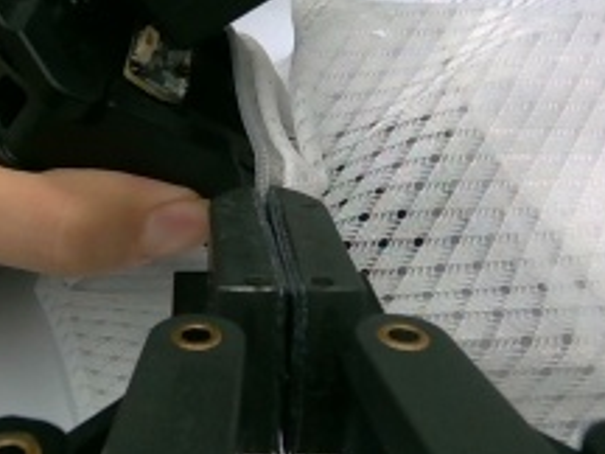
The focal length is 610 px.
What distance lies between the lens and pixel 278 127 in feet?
0.538

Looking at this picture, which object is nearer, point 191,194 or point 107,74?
point 107,74

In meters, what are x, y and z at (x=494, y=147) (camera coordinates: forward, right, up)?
(0.184, 0.054, 0.023)

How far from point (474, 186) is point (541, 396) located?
0.189 feet

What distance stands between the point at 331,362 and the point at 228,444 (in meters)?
0.028

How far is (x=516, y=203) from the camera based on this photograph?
0.584ft

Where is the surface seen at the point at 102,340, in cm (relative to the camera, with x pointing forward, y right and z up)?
(18.4, -6.2, -3.5)

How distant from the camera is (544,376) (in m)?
0.154

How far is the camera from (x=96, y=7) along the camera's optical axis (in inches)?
4.79

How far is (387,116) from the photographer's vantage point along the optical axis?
0.185 metres

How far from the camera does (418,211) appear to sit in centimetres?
17.6

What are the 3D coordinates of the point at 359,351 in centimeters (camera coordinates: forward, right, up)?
(7.1, 0.6, -1.4)

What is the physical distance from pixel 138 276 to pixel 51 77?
4.14 inches

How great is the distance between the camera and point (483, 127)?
0.612 feet

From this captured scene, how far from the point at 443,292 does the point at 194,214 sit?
0.072m

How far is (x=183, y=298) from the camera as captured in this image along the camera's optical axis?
9.2 centimetres

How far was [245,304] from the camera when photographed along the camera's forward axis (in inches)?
3.16

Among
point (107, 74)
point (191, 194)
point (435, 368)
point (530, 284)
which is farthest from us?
point (530, 284)

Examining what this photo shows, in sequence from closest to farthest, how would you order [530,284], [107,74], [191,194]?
[107,74]
[191,194]
[530,284]

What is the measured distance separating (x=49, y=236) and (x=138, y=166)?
2.5 centimetres

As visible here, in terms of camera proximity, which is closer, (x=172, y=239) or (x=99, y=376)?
(x=172, y=239)

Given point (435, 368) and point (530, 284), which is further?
point (530, 284)
